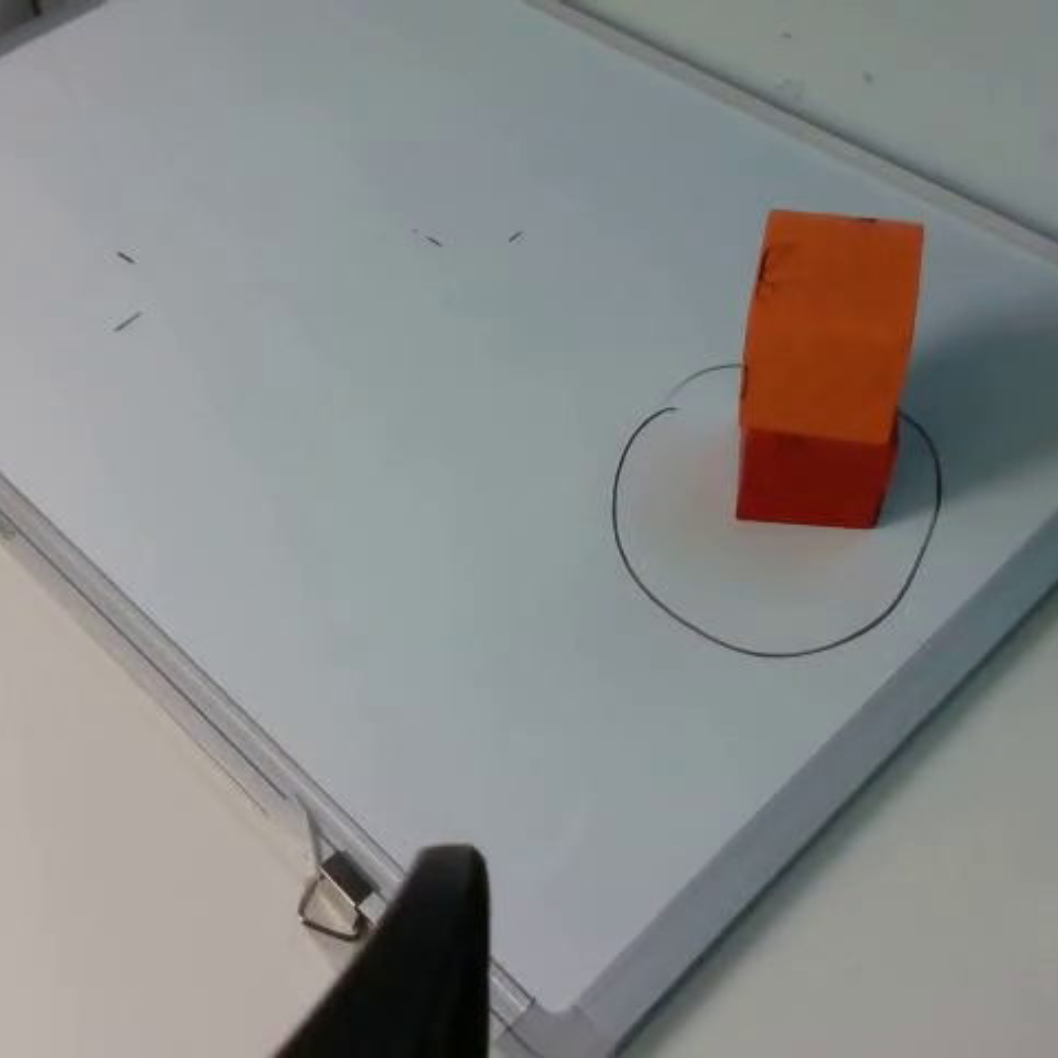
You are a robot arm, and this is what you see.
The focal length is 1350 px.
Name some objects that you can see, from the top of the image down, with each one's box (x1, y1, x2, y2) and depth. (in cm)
orange block: [736, 212, 924, 527]; 41.2 cm
red block: [736, 428, 897, 529]; 46.1 cm

